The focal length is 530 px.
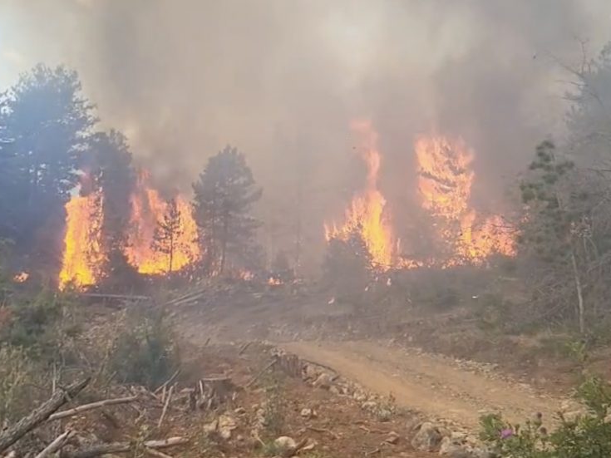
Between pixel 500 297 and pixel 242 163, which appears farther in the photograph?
pixel 242 163

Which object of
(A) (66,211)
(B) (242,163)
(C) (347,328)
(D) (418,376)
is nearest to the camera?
(D) (418,376)

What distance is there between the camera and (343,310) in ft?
77.3

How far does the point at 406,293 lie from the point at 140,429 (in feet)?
56.5

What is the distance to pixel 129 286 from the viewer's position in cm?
2931

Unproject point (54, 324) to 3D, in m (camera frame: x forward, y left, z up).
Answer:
(10.82, 5.16, -1.96)

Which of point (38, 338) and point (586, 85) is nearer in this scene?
point (38, 338)

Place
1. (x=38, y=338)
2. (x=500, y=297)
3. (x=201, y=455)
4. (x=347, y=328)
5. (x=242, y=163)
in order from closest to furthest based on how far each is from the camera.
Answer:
(x=201, y=455) → (x=38, y=338) → (x=500, y=297) → (x=347, y=328) → (x=242, y=163)

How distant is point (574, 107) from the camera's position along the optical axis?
85.8 feet

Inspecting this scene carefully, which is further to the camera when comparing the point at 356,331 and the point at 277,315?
the point at 277,315

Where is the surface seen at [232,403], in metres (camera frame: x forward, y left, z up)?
(9.44, 1.31, -3.13)

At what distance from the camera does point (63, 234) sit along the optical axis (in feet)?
92.1

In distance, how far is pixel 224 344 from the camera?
62.9ft

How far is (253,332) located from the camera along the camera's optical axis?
22948 mm

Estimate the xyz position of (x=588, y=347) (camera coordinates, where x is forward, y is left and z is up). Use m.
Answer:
(13.09, -7.03, -2.93)

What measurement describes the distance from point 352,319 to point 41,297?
45.9 ft

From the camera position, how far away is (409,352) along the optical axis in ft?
56.2

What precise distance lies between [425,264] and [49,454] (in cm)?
2353

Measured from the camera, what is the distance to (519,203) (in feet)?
72.1

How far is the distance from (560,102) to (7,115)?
34552mm

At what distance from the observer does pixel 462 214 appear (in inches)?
1269

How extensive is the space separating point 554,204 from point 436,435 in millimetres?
9921

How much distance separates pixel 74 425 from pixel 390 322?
15184mm
